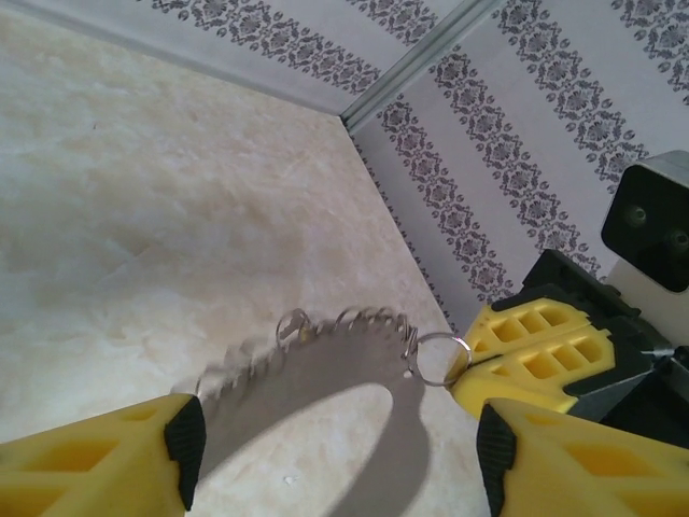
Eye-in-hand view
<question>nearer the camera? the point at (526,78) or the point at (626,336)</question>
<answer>the point at (626,336)</answer>
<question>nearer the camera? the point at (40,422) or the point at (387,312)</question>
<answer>the point at (40,422)</answer>
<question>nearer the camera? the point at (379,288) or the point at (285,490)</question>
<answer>the point at (285,490)</answer>
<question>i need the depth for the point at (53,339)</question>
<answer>28.3 centimetres</answer>
